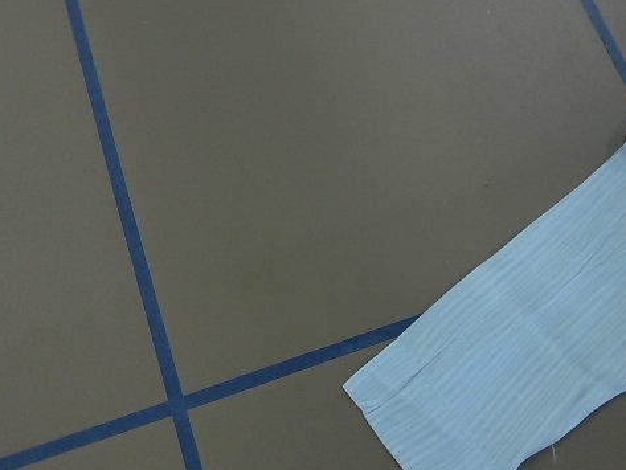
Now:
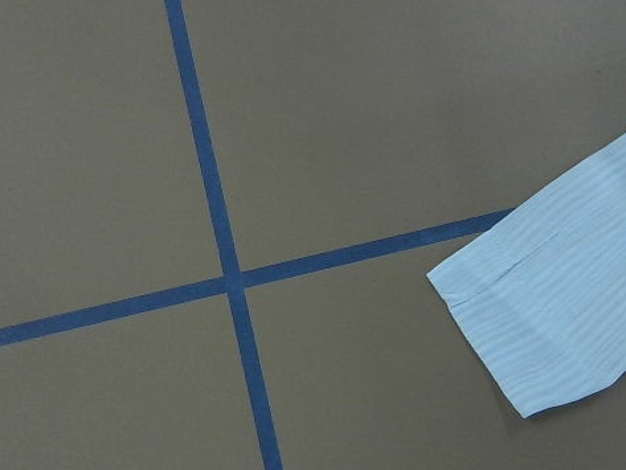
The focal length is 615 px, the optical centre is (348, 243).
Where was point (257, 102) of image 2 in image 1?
[188, 246]
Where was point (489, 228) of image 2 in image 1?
[395, 338]
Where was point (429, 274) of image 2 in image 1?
[345, 385]
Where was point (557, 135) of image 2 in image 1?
[451, 249]
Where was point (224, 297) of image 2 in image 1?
[169, 420]
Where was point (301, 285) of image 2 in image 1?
[233, 405]
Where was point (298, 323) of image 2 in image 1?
[233, 440]
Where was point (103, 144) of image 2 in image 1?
[58, 296]
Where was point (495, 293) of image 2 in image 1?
[404, 397]
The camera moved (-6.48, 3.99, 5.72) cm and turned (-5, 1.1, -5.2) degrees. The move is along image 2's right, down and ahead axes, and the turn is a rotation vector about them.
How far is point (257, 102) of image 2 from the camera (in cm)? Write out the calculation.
In image 1: (188, 246)
Lens distortion: small
With the camera's turn undone = (188, 246) rotated by (5, -1.1, 5.2) degrees = (177, 177)
Parallax in x = 177 − 257 = -80 px
Pixels from centre = 177 − 348 = -171 px
Depth = (focal length × move right − pixels from centre × move ahead) ÷ parallax = (615 × (-6.48) − (-171) × 5.72) ÷ (-80) = (-3985.2 − (-978.12)) ÷ (-80) = -3007.08 ÷ (-80) = 37.6 cm
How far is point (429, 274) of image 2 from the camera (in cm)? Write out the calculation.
In image 1: (345, 385)
Lens distortion: small
With the camera's turn undone = (345, 385) rotated by (5, -1.1, 5.2) degrees = (323, 328)
Parallax in x = 323 − 429 = -106 px
Pixels from centre = 323 − 348 = -25 px
Depth = (focal length × move right − pixels from centre × move ahead) ÷ parallax = (615 × (-6.48) − (-25) × 5.72) ÷ (-106) = (-3985.2 − (-143)) ÷ (-106) = -3842.2 ÷ (-106) = 36.2 cm
